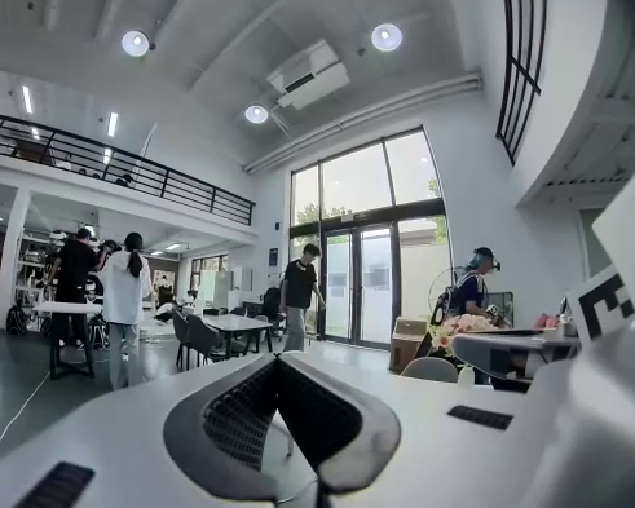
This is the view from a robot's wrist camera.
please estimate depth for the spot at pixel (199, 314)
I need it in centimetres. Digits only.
207.4
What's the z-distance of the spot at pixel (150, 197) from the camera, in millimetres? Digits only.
2870
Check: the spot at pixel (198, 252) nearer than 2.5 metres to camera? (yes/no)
no
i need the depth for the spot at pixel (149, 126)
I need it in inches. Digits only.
128.5
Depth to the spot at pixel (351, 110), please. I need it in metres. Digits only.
3.973
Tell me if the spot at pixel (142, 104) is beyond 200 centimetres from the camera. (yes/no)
yes
